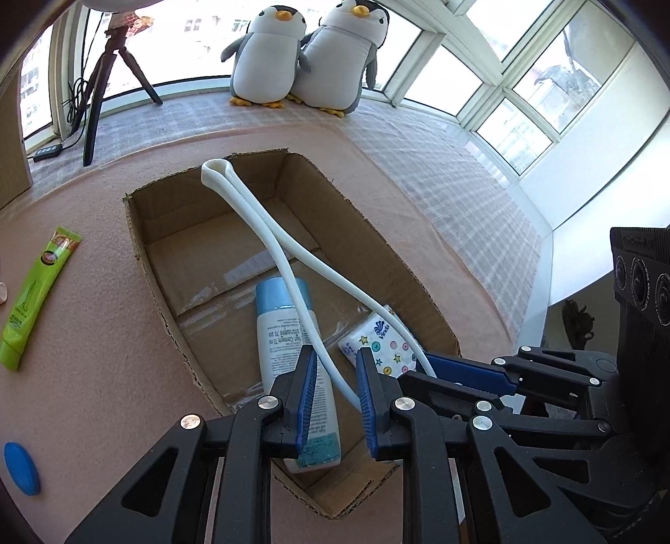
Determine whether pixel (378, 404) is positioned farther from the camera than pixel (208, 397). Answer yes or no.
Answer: no
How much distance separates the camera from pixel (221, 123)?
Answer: 32 cm
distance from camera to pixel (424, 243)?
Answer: 35 cm
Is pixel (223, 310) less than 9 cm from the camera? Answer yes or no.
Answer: no
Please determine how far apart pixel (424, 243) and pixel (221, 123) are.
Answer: 36 cm
